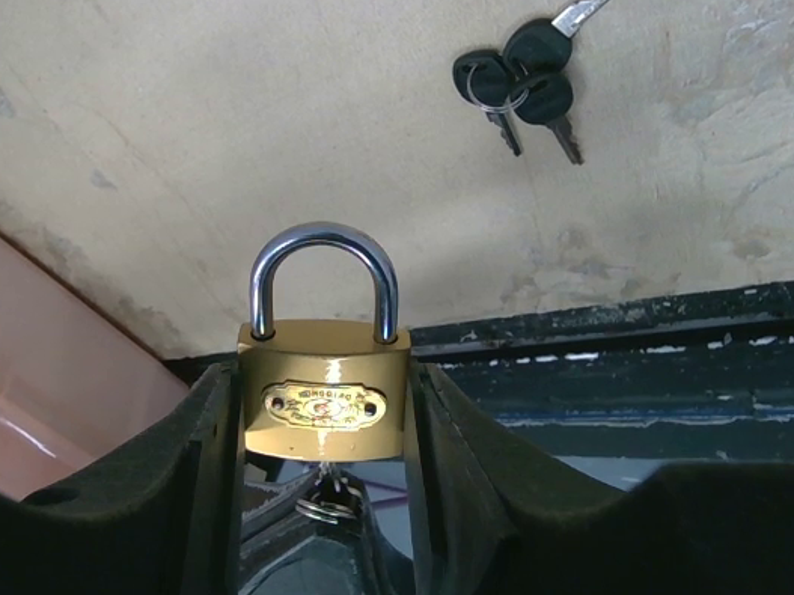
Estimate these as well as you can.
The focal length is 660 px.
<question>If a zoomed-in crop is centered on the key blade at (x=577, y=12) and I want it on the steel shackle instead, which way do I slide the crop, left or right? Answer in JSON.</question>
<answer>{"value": "left"}</answer>
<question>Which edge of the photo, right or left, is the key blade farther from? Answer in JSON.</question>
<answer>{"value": "left"}</answer>
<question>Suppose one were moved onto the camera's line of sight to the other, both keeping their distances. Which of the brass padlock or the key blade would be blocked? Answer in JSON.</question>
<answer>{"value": "the key blade"}</answer>
